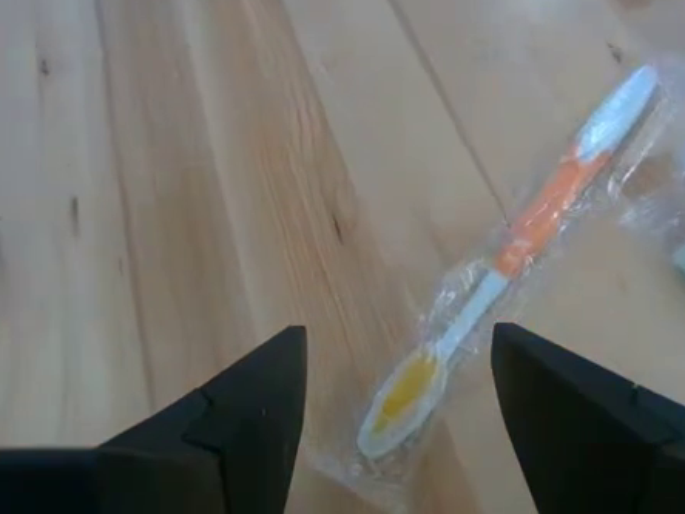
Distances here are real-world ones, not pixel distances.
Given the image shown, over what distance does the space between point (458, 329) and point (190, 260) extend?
87 mm

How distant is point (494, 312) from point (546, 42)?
12.4 centimetres

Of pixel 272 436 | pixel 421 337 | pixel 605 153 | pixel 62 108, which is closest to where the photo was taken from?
pixel 272 436

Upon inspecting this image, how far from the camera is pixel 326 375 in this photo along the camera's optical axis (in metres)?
0.143

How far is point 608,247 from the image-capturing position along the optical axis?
0.158 m

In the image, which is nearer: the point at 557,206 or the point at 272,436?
the point at 272,436

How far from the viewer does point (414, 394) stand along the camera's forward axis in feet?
0.459

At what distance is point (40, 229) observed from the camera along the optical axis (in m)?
0.170

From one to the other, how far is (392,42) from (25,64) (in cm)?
15.1

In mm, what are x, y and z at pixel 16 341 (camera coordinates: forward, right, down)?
(152, -98, 25)

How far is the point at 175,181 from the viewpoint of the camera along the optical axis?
177 mm

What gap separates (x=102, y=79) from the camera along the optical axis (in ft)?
0.663

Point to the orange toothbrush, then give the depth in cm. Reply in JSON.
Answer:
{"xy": [511, 249], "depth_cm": 15.9}

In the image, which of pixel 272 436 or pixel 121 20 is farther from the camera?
pixel 121 20

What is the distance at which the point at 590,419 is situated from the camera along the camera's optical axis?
6.9 centimetres

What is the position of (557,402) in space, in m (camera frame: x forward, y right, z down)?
(0.078, 0.034, 0.023)

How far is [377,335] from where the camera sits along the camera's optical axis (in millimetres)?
148

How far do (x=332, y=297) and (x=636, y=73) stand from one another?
152mm
